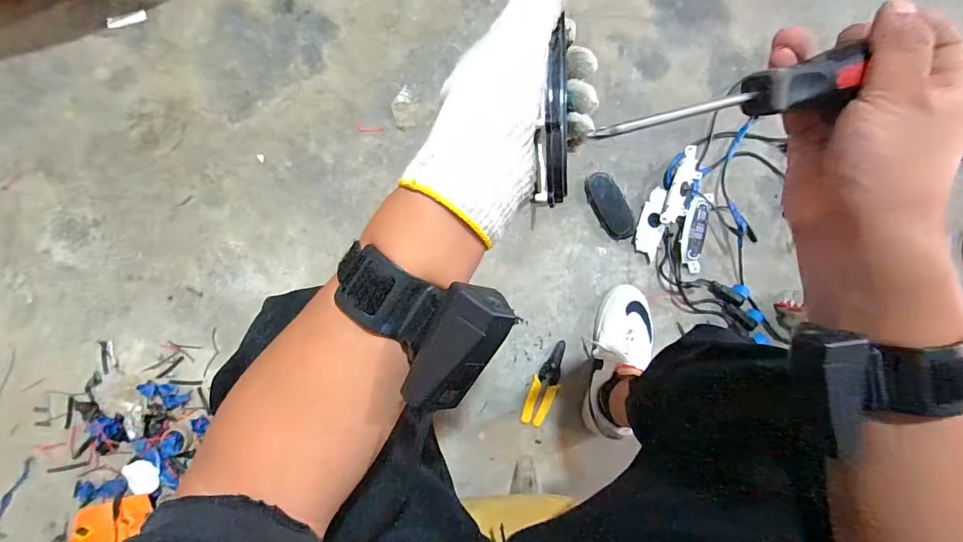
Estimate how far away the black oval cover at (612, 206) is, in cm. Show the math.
Edge pixels: (592, 174), (626, 239)
Real size parallel to the image plane: about 14.5 cm
Size in the image = sqrt((626 - 592)^2 + (239 - 174)^2) = 73 px
Focal length: about 420 px
Distance = focal length * real size / size in the image = 420 * 14.5 / 73 = 83.4 cm
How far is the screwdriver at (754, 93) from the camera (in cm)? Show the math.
Edge pixels: (589, 138), (869, 52)
Real size parallel to the image plane: about 15.9 cm
Size in the image = sqrt((869 - 589)^2 + (138 - 52)^2) = 293 px
Distance = focal length * real size / size in the image = 420 * 15.9 / 293 = 22.8 cm
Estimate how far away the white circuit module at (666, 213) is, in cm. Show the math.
Edge pixels: (689, 145), (697, 273)
Real size parallel to the image plane: about 25.3 cm
Size in the image = sqrt((697 - 689)^2 + (273 - 145)^2) = 128 px
Distance = focal length * real size / size in the image = 420 * 25.3 / 128 = 83.0 cm
